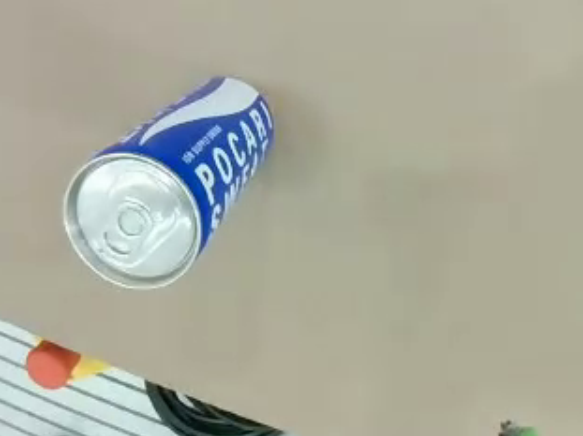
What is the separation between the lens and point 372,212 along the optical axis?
355 mm

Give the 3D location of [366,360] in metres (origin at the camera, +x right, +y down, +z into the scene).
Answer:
(0.045, 0.085, 0.393)

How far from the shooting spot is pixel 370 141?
34.1 cm

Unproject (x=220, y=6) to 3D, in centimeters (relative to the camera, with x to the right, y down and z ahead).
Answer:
(-3.6, -10.7, 32.7)

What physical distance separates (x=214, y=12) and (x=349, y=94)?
0.263ft

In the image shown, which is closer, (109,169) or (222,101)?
(109,169)

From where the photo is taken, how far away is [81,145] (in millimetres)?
369

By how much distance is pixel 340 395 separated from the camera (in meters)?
0.41

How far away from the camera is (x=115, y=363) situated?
16.79 inches

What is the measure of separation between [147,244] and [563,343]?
0.837ft

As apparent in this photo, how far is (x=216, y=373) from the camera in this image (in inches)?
16.34

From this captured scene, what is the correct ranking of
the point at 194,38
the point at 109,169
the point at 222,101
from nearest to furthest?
the point at 109,169, the point at 222,101, the point at 194,38

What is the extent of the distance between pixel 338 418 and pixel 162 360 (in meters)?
0.12

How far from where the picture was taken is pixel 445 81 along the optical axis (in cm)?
32.2

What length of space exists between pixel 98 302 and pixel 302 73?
0.19 metres

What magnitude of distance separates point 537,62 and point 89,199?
21.8cm

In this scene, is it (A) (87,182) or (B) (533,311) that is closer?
(A) (87,182)

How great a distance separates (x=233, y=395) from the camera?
420 millimetres

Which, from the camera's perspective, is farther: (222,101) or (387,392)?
(387,392)

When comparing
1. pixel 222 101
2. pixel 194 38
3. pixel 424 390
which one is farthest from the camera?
pixel 424 390

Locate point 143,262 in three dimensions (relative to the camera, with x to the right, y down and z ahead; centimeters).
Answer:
(-5.3, 1.6, 23.7)

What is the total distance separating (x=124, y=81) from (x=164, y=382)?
0.643 ft

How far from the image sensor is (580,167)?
32.5 cm
